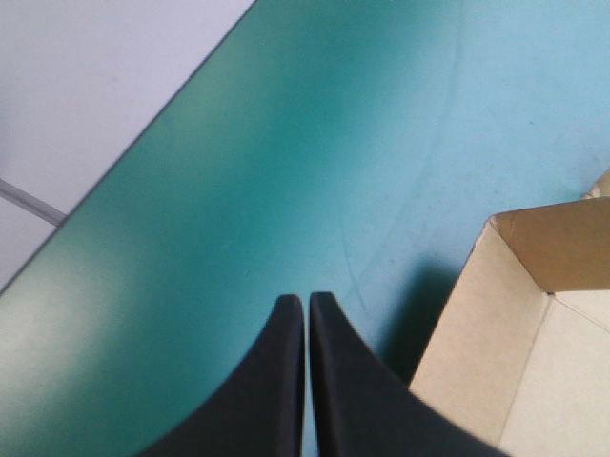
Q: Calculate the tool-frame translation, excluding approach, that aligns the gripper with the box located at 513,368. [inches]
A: Shift 6.0 inches right and 6.2 inches down.
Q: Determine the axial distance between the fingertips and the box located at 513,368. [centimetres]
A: 17.5 centimetres from the fingertips.
